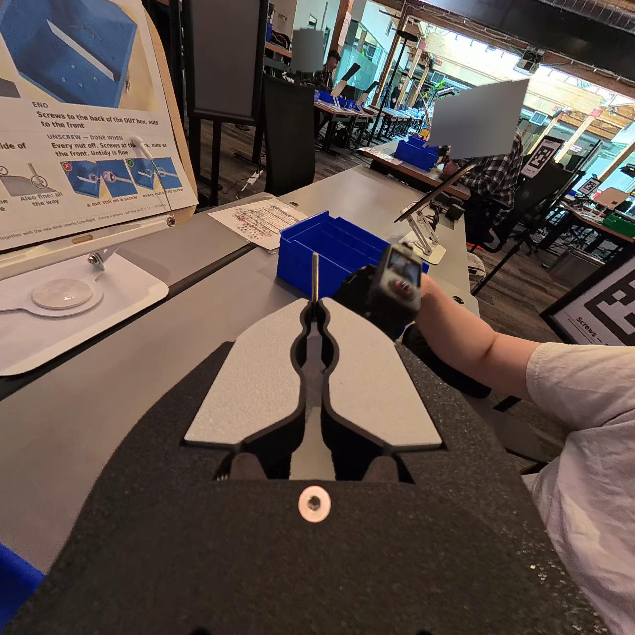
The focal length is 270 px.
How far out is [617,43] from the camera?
3.915m

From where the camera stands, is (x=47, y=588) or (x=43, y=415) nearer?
(x=47, y=588)

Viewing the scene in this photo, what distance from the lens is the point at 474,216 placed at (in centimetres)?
198.1

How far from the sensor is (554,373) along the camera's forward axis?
39.1 cm

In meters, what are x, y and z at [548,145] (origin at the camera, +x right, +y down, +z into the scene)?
(1.889, -1.410, 2.182)

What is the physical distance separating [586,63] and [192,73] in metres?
6.681

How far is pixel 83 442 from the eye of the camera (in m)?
0.269

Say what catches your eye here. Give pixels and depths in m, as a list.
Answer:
- grey table (103, 360): 0.332 m
- thin threaded screw (315, 275): 0.147 m
- printed paper (261, 220): 0.729 m
- blue bin (329, 247): 0.687 m
- white stand (132, 312): 0.391 m

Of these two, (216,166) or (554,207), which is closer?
(216,166)

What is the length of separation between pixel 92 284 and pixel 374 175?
1.738 metres

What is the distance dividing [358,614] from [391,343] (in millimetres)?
70

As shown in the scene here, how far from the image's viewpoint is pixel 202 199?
203.3 centimetres

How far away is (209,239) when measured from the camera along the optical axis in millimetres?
592

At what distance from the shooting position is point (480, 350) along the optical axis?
46.6 cm

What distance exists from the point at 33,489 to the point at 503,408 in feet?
3.752

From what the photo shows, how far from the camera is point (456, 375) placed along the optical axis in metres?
0.498

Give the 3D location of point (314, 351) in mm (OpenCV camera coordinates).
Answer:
(-5, 57, 454)

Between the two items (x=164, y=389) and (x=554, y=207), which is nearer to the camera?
(x=164, y=389)
